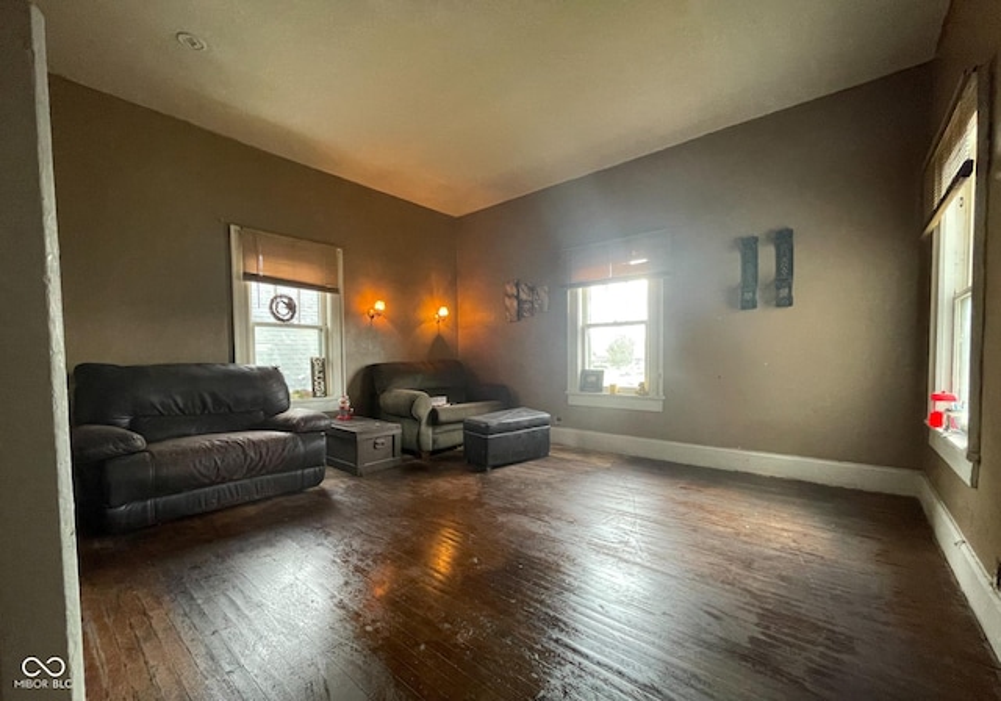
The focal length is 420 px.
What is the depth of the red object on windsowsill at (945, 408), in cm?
246.9
